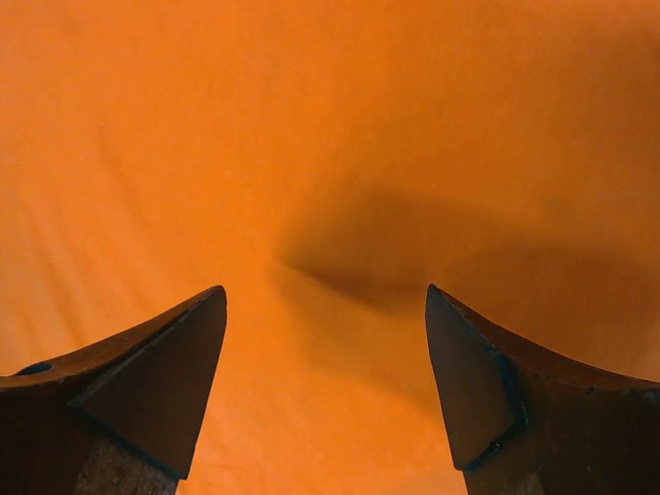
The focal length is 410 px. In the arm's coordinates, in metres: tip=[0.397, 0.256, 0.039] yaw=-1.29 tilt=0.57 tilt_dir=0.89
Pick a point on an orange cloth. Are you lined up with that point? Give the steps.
Orange cloth: pixel (322, 159)
Going straight down, the gripper lands at: (342, 271)
Gap right in the image ≈ -0.008 m
Gap up in the image ≈ 0.046 m
Image right, in the arm's axes = (cos(yaw), sin(yaw)) = (cos(-1.29), sin(-1.29)) = (0.277, -0.961)
Image up, in the arm's axes = (-sin(yaw), cos(yaw)) = (0.961, 0.277)
Move = gap right × image right + gap up × image up = -0.008 × (0.277, -0.961) + 0.046 × (0.961, 0.277) = (0.042, 0.020) m
New position = tip + move = (0.397, 0.256) + (0.042, 0.020) = (0.439, 0.276) m
Distance to move = √(0.042² + 0.020²) = 0.047 m
Lined up (within 0.02 m)? 0.047 ≥ 0.02, so no
